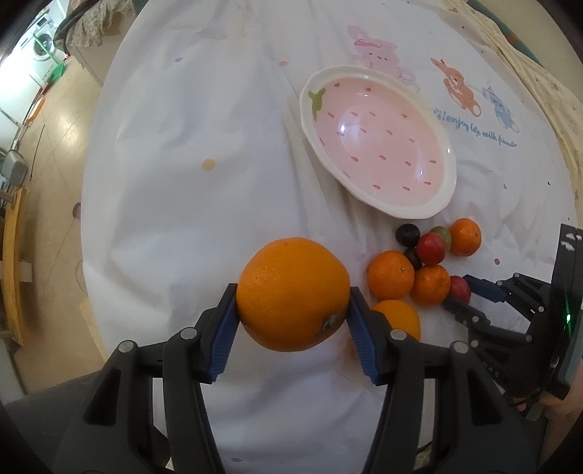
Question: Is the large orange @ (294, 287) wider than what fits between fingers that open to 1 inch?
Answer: Yes

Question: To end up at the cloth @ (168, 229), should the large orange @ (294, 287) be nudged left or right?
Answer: left

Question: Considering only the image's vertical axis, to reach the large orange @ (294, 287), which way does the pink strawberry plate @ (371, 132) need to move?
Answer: down

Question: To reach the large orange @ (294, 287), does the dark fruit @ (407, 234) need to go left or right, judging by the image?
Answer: left

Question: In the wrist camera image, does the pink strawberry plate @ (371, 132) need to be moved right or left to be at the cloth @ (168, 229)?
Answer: left

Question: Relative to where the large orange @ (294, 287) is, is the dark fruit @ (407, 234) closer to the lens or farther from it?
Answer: farther

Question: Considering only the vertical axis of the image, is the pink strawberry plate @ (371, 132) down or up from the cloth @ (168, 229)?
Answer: up

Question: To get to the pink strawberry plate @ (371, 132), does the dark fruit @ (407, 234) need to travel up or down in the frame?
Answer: up

